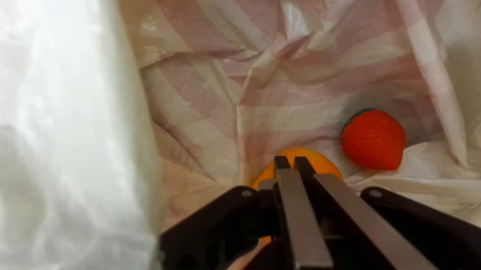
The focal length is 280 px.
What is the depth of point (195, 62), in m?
0.209
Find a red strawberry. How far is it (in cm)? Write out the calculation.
Pixel: (373, 140)
Edges: (342, 132), (404, 146)
Apparent size = √((404 - 342)² + (146 - 132)²) = 64 px
Physical size ≈ 4.6 cm
Depth = focal length · physical size / apparent size = 280 · 4.6 / 64 = 20.1 cm
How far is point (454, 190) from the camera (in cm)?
22.9
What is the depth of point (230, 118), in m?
0.226
